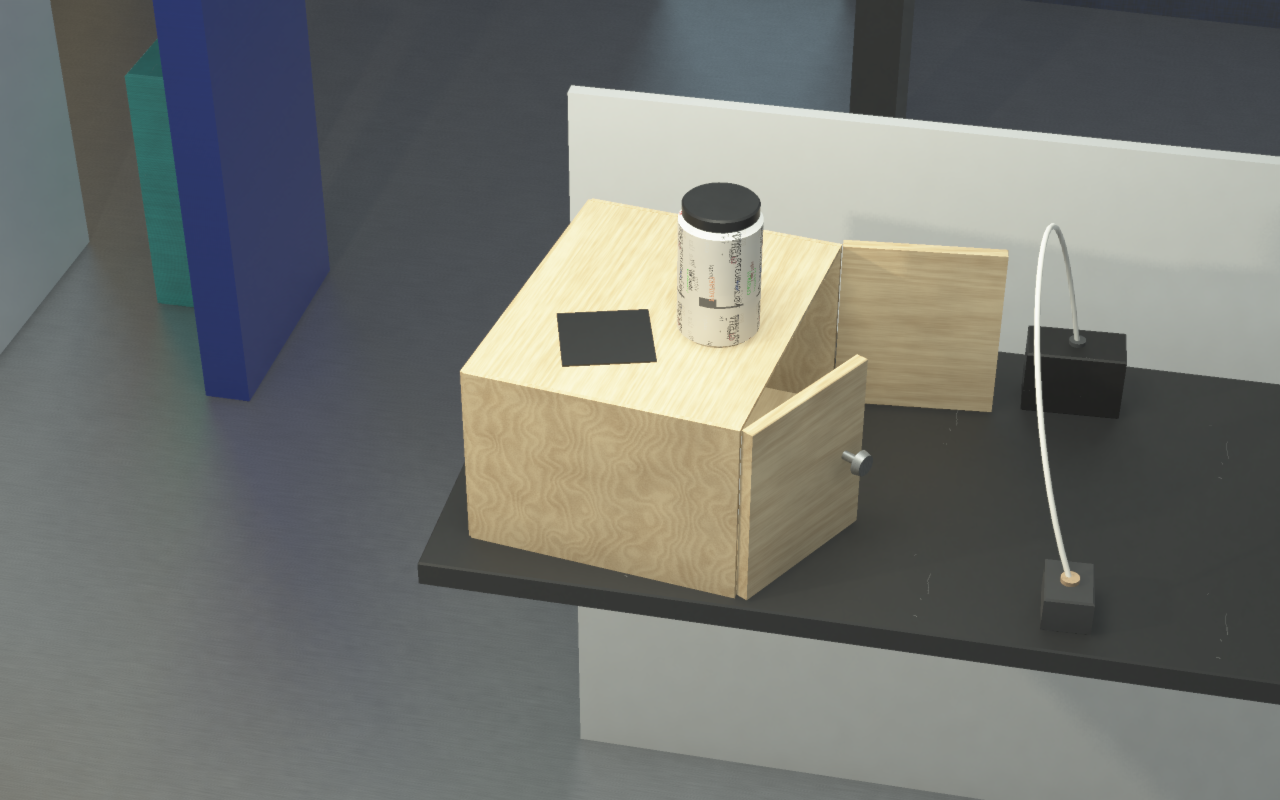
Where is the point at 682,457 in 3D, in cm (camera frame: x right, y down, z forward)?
(4.2, 5.7, 224.3)

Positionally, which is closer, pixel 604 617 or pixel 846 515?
pixel 846 515

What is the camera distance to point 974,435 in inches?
100.51

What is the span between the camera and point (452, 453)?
4.089m

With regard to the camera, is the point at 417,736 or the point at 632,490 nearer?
the point at 632,490

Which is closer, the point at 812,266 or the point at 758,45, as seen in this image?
the point at 812,266

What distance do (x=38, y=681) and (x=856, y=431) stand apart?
1766mm

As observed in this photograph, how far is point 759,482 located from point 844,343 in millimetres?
364

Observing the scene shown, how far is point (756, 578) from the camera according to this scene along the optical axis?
2.313 metres

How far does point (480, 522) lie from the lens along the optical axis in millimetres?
2386

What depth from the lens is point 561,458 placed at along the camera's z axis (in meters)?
2.298

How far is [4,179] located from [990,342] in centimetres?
237.9

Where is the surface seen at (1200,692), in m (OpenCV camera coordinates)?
(0.556, 0.290, 2.247)

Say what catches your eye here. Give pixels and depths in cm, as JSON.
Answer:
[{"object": "jar", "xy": [719, 264], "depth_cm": 225.3}]

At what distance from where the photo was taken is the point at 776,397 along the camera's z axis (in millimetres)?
2604

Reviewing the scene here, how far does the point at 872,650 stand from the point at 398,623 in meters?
0.855

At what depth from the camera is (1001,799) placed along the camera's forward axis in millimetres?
3377

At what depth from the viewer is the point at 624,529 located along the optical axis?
91.42 inches
